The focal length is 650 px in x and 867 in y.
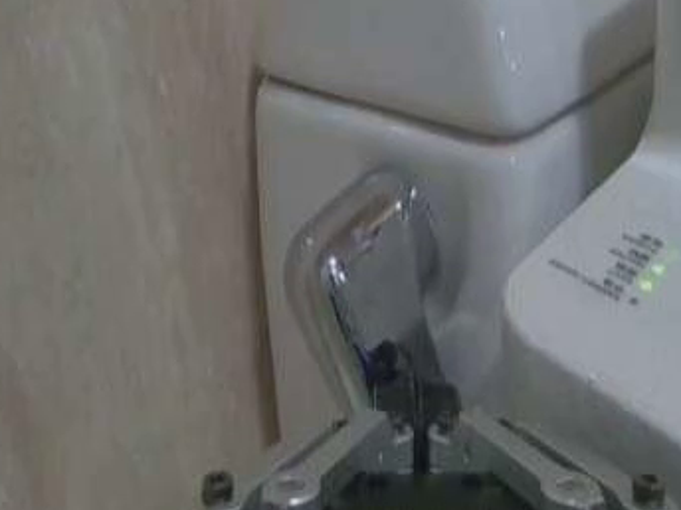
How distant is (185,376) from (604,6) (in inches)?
10.73

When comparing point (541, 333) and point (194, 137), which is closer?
point (541, 333)

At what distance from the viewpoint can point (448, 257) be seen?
27.7 cm

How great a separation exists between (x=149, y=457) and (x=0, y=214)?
0.414ft

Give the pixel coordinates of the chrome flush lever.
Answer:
(373, 287)

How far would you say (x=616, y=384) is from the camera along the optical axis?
0.157 metres

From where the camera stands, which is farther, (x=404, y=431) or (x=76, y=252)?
(x=76, y=252)

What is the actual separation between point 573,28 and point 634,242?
0.303 ft

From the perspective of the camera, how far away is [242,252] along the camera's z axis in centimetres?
40.3

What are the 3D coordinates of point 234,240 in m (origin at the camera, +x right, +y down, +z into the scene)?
(-0.064, -0.007, 0.397)

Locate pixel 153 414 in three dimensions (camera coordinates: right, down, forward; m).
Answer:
(-0.104, 0.066, 0.373)

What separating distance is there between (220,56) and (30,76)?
0.100 meters

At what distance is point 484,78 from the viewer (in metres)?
0.249

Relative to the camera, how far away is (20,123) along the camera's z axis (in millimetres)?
311

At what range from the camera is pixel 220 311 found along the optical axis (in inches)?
15.70

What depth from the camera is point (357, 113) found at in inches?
12.07

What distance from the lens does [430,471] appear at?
16.8 centimetres

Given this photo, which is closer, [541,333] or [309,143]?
[541,333]
